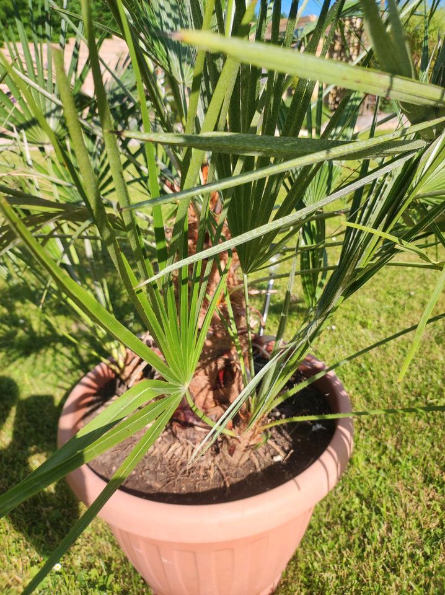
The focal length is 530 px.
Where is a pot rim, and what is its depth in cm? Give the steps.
Pixel: (221, 512)
Endpoints: (70, 484), (343, 470)
Span in pixels = √((343 − 70)² + (484 − 470)²) = 273 px
Physical span ≈ 44.0 cm
Depth = focal length × physical span / span in pixels = 530 × 44.0 / 273 = 85.4 cm
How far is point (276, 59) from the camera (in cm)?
40.5
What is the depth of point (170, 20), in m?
0.920
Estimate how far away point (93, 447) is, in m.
0.566
